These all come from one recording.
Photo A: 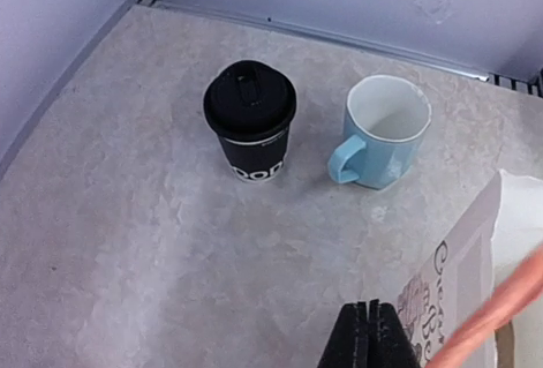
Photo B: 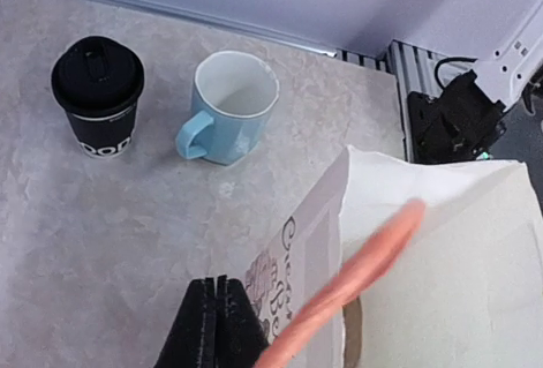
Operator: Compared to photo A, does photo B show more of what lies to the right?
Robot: yes
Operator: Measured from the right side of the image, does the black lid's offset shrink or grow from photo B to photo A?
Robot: shrink
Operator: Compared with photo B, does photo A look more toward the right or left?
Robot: left
